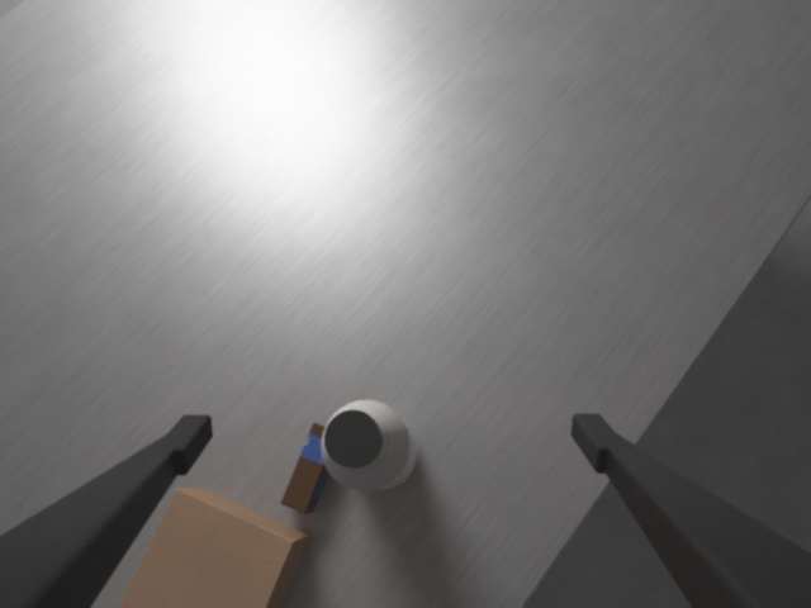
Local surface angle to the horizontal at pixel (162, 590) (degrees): 0
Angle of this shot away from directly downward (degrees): 20
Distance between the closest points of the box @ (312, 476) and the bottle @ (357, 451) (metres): 0.009
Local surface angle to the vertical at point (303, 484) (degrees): 90
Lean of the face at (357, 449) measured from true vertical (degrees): 90
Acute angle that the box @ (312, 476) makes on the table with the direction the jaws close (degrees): 70
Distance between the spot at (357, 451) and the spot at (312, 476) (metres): 0.138
